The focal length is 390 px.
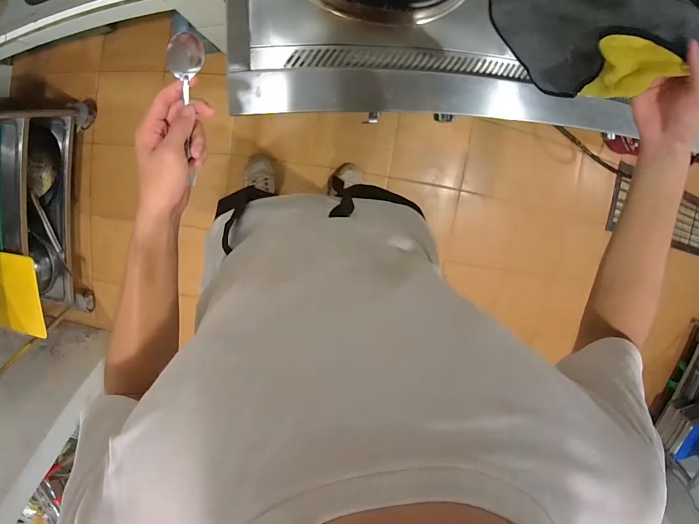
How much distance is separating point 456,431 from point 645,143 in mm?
350

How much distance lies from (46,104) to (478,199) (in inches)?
75.86

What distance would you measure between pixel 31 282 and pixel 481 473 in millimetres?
1310

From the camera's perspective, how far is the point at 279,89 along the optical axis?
60.1cm

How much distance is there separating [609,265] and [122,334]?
53.2 centimetres

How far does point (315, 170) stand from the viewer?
1415 mm

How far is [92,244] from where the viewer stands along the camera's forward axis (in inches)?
56.57

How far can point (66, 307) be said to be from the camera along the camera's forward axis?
122.7 centimetres

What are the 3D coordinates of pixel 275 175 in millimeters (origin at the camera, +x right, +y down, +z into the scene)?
(-270, -319, 1387)

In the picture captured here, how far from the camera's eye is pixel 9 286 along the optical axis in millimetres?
909

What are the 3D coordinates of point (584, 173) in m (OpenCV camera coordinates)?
(1.112, -0.391, 1.546)

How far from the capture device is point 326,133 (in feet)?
4.432

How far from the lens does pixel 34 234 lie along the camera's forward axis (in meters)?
1.140

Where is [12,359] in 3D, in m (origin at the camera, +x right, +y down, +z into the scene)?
(-1.035, 0.327, 0.844)

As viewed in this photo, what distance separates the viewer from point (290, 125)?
4.280ft

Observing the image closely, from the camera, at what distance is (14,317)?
917 mm

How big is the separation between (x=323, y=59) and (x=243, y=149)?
82.7 cm

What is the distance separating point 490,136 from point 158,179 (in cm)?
141.1
